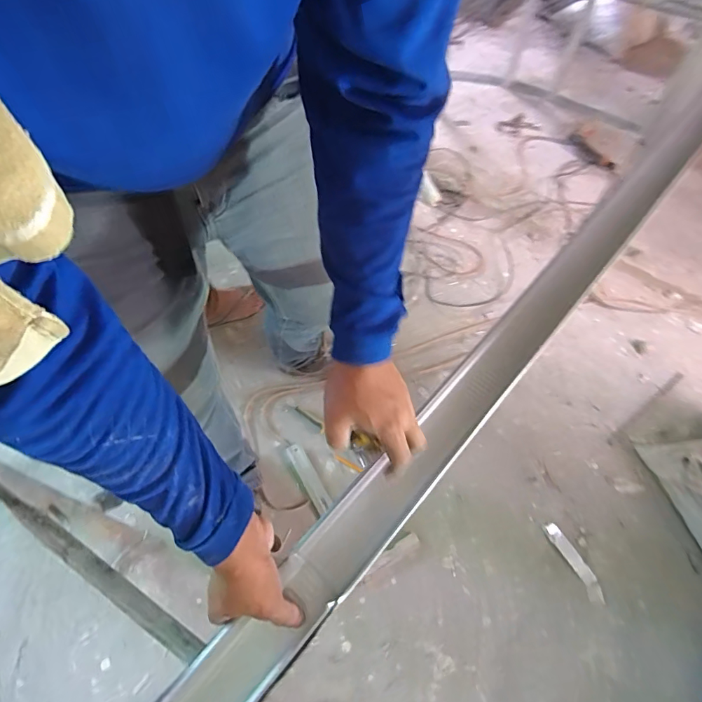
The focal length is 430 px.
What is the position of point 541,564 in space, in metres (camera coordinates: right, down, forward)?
(0.415, 0.466, 0.941)

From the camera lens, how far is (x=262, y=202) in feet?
1.70

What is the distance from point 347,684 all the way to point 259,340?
0.81 metres

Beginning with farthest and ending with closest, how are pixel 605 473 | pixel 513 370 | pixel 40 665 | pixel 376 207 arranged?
pixel 605 473, pixel 40 665, pixel 513 370, pixel 376 207

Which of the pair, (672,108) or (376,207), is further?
(672,108)

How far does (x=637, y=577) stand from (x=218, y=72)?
1.17 metres

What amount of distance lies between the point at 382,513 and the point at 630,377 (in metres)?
0.92

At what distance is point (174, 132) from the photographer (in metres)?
0.27

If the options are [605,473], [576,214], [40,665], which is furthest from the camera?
[576,214]

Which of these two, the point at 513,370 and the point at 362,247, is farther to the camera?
the point at 513,370

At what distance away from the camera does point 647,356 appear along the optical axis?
1.19 metres

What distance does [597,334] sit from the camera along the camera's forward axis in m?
1.26

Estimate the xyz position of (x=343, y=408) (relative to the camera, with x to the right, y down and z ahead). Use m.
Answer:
(-0.007, 0.057, 0.426)

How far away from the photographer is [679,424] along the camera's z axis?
3.610ft

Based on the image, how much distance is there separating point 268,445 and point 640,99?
2.02 metres

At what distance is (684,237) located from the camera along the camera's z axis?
144.4cm

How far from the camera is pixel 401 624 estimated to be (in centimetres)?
89.3

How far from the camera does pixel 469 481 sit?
102.5 cm

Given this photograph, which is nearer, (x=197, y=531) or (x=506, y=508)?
(x=197, y=531)

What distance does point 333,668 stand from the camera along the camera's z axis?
33.67 inches

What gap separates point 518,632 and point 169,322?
2.962 feet

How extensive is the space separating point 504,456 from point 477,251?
25.89 inches

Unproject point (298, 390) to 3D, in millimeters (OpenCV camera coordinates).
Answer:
(-137, 104, 1135)
